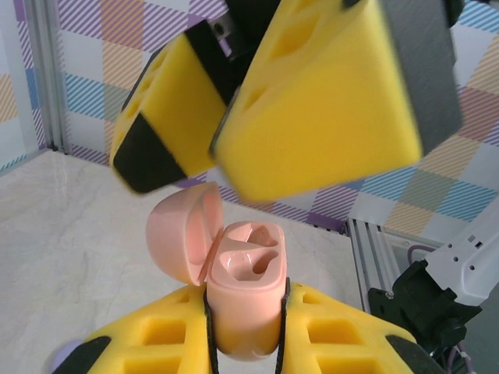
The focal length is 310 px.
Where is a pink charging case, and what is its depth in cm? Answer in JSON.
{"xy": [239, 260], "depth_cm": 8.1}
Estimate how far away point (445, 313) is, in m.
0.359
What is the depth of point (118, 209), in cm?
58.0
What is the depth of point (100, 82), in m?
0.673
